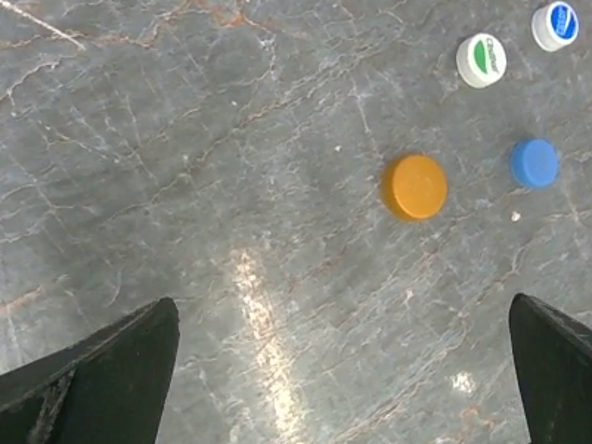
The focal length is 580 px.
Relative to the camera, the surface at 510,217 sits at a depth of 37.4 centimeters.
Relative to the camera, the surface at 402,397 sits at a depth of 33.6 centimeters.
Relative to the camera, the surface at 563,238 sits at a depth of 39.0 centimeters.
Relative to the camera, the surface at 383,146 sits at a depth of 34.2 centimeters.
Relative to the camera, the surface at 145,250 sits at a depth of 28.9 centimeters.
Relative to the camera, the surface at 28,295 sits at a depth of 27.0 centimeters.
